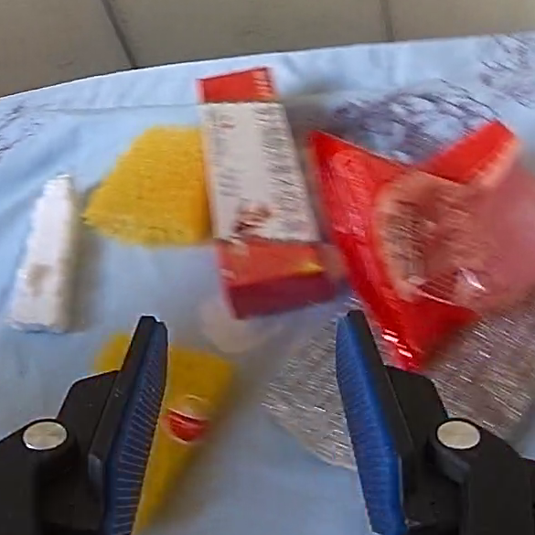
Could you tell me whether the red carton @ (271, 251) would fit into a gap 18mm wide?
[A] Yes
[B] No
B

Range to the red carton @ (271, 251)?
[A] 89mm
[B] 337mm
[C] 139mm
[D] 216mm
D

